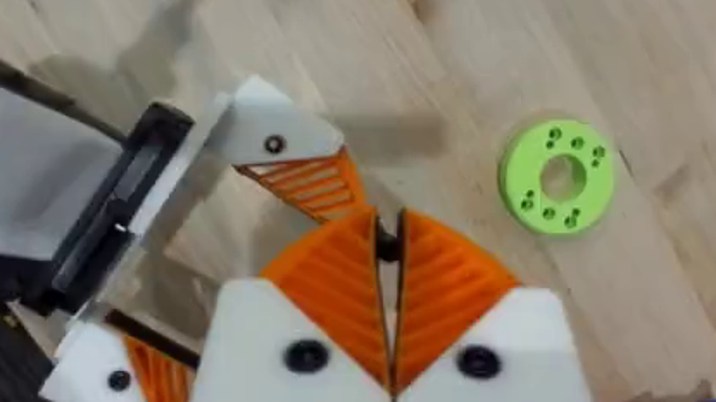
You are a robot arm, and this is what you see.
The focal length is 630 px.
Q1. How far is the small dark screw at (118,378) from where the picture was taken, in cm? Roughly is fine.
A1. The small dark screw at (118,378) lies at roughly 29 centimeters from the camera.

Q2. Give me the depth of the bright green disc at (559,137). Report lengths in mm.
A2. In this image, the depth of the bright green disc at (559,137) is roughly 474 millimeters.

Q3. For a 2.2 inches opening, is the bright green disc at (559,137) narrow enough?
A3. No

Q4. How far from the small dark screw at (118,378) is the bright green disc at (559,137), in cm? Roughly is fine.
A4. The segment joining the bright green disc at (559,137) and the small dark screw at (118,378) has a length of 34 centimeters.

